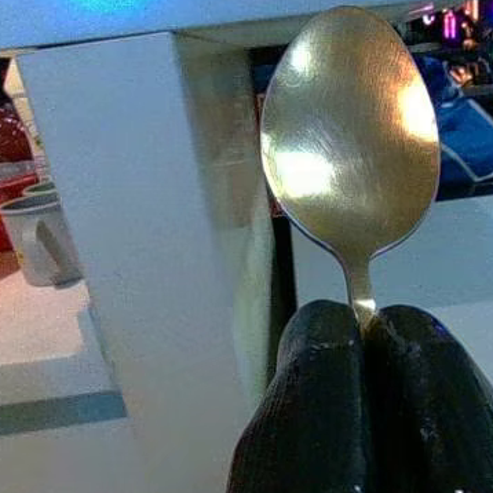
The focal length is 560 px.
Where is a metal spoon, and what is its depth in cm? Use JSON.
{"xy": [350, 134], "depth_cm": 12.0}
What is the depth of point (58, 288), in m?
0.512
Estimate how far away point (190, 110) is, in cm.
32.7
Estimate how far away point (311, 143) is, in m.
0.119
